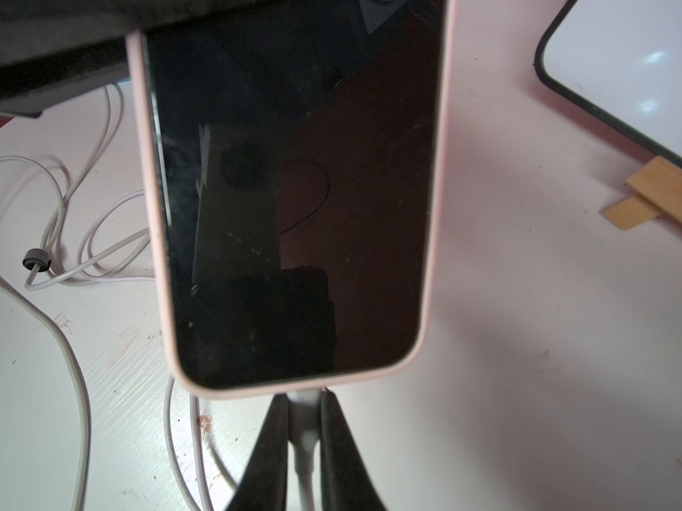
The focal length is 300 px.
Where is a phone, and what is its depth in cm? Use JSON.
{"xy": [293, 93], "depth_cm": 6.8}
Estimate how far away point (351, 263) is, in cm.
7.8
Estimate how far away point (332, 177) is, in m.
0.073
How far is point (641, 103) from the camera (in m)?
0.196
